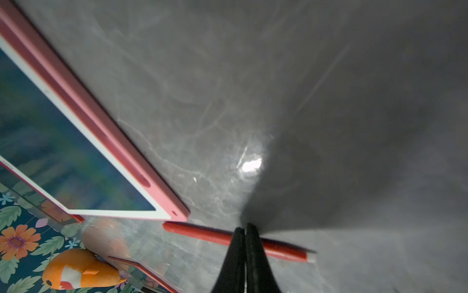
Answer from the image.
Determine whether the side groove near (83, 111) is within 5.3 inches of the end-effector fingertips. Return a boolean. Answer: True
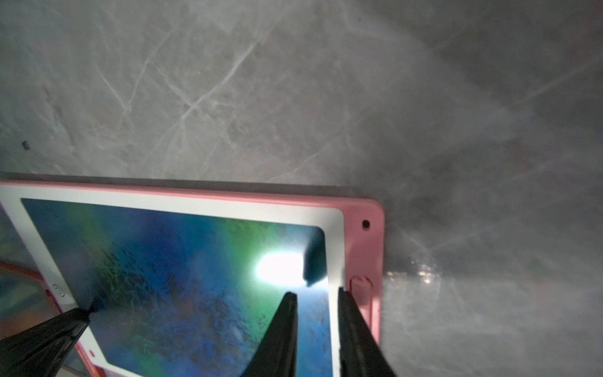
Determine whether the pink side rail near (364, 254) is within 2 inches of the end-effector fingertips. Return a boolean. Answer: True
